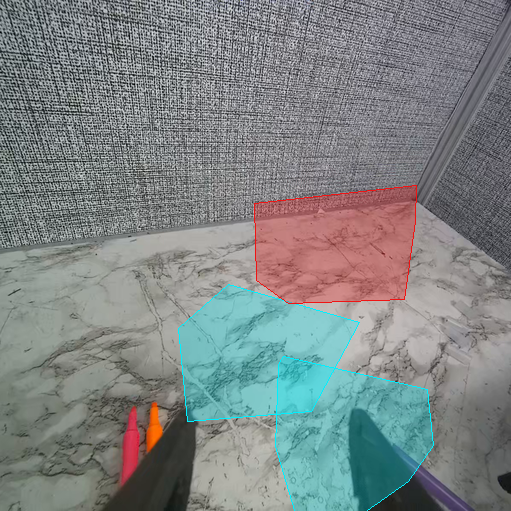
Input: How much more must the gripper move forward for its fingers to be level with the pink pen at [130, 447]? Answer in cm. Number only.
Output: 10.7
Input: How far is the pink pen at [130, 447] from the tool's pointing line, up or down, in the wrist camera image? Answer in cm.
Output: down by 18.7
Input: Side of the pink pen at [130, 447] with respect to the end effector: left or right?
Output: left
